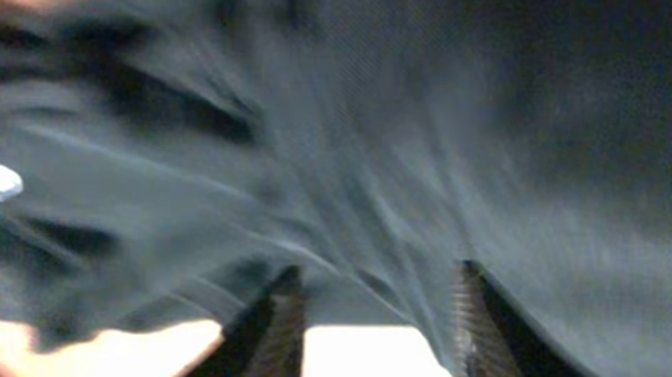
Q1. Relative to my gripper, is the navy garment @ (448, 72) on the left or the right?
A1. right

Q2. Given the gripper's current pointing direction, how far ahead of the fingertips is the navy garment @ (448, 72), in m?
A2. 0.070 metres

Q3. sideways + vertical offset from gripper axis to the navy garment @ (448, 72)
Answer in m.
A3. right: 0.022 metres, up: 0.025 metres

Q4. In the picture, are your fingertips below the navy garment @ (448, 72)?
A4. yes

